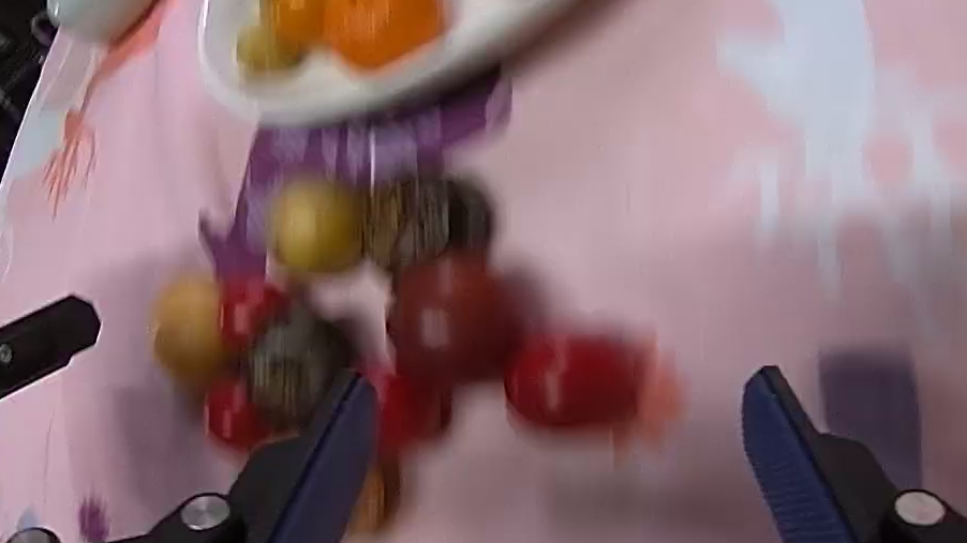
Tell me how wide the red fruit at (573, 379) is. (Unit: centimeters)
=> 2.5 cm
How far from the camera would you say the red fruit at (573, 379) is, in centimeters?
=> 15.4 cm
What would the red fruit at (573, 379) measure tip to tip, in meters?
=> 0.037 m
